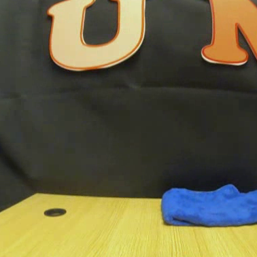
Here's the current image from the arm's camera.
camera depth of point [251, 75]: 466mm
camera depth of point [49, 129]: 567mm
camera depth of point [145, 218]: 436mm
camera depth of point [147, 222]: 415mm
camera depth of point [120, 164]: 560mm
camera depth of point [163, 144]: 536mm
